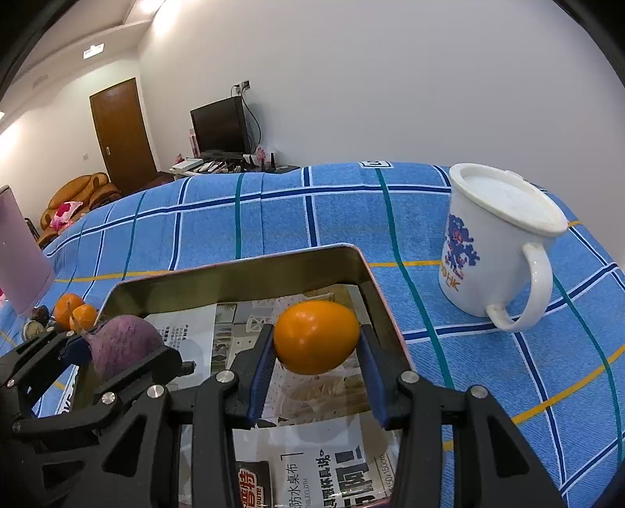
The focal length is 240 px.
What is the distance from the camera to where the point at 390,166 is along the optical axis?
23.9 centimetres

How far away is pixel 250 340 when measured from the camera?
16.1 cm

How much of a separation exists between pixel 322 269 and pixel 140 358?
13.4 centimetres

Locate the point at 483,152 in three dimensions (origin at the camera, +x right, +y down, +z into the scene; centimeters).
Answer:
(69.7, -48.6, 72.9)

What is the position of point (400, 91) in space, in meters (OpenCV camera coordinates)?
(0.379, -0.791, 0.802)

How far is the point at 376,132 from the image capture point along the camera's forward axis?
1013 mm

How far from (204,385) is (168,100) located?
11.297 ft

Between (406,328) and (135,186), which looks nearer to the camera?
(406,328)

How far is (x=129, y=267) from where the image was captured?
22.9 centimetres

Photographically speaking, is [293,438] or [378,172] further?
[378,172]

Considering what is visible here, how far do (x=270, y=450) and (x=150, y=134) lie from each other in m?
4.699

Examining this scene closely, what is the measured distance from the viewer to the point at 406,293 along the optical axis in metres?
0.185

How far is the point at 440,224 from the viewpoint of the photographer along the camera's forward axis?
8.59 inches

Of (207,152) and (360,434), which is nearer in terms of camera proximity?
(360,434)

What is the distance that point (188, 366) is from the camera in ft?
0.458

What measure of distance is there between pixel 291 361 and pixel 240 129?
5.655 ft

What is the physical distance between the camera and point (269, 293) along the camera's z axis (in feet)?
0.606

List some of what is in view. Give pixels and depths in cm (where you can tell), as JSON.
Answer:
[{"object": "purple fruit", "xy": [125, 346], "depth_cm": 9.0}, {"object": "orange", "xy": [316, 336], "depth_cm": 9.7}, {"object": "white lidded mug", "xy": [496, 242], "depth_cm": 11.4}, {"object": "pink container", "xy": [19, 258]}]
